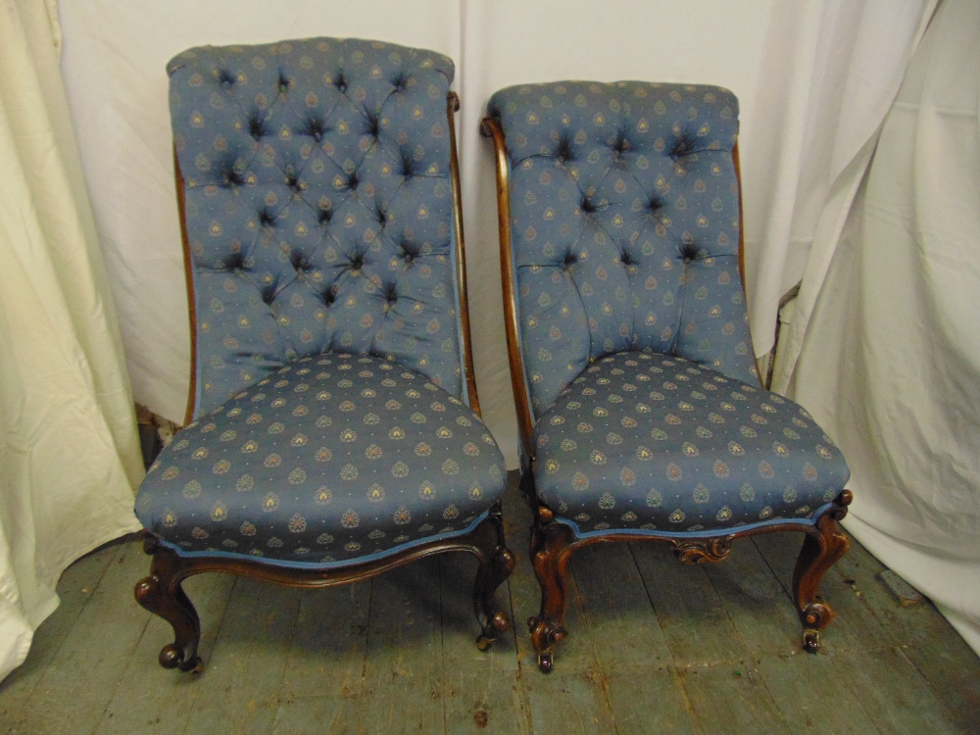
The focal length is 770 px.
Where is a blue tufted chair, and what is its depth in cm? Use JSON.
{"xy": [322, 332], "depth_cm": 134.6}
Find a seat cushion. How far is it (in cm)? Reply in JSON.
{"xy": [324, 467], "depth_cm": 107.1}
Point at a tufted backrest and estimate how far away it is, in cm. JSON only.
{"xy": [318, 209], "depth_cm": 134.2}
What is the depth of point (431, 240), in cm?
135.0
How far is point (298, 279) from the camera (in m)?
1.34
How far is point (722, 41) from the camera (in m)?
1.49
